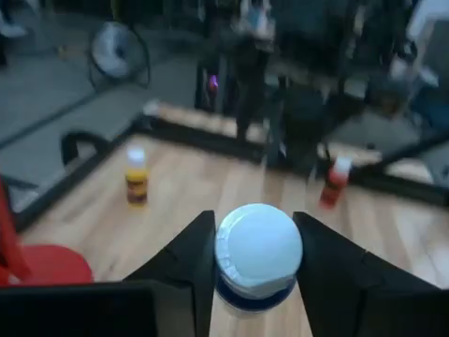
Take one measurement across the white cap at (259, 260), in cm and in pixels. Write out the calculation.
Real size ≈ 2.6 cm
Edges: (259, 204), (259, 298)
Size in pixels = 298 - 204 = 94 px
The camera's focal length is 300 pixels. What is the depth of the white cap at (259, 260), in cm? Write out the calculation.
Distance from the camera = focal length × real size / size in pixels = 300 × 2.6 / 94 = 8.3 cm
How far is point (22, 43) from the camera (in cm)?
374.5
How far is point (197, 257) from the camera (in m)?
0.070
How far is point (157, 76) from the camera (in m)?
3.565
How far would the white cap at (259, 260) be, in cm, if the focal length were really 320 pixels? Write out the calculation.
Distance from the camera = focal length × real size / size in pixels = 320 × 2.6 / 94 = 8.9 cm
